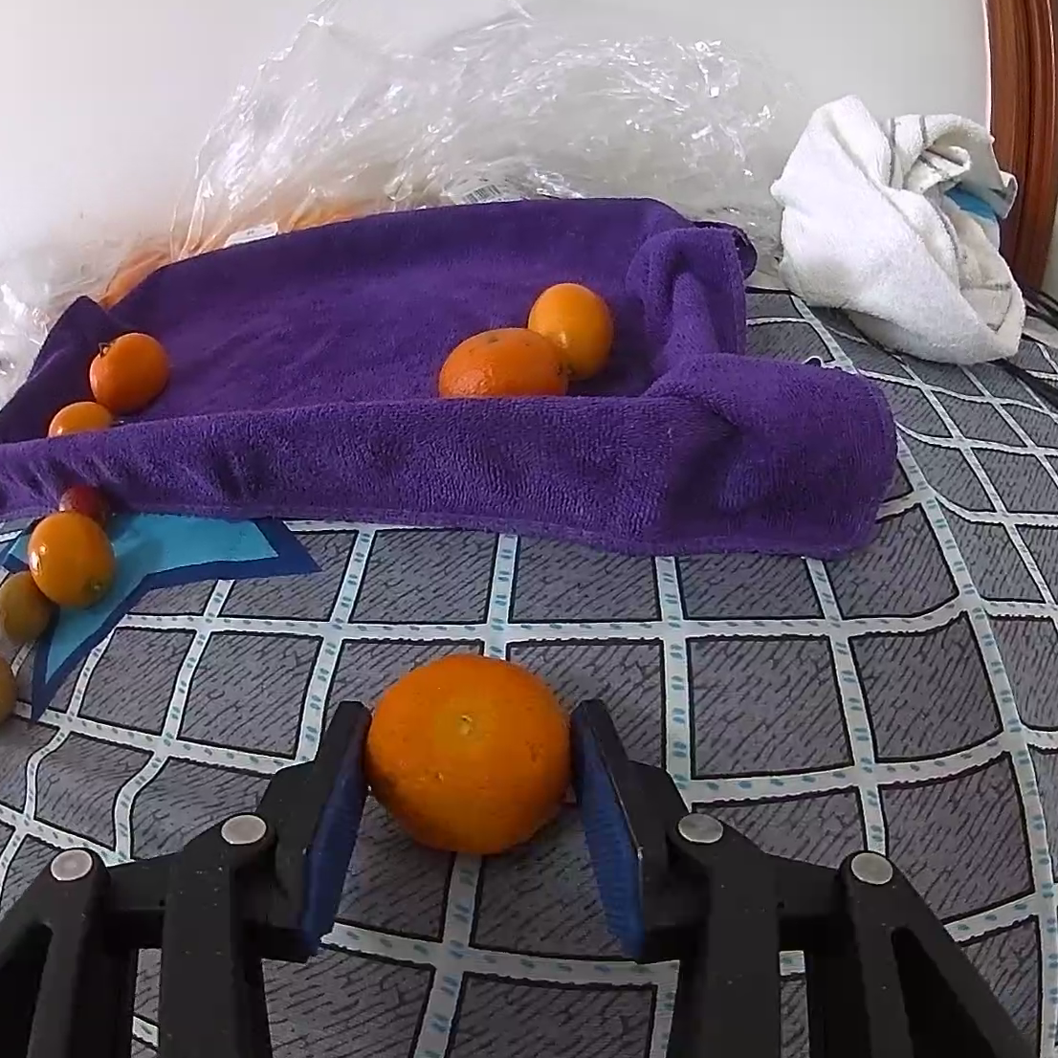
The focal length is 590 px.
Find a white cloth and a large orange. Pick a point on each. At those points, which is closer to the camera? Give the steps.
White cloth: at (876, 238), depth ≈ 17.3 cm
Large orange: at (467, 756), depth ≈ 9.7 cm
Depths: 9.7 < 17.3
Closer: large orange
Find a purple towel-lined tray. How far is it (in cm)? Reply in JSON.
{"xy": [307, 346], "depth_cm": 25.8}
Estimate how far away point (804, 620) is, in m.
0.127
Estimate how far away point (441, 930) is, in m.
0.099
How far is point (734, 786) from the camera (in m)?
0.107
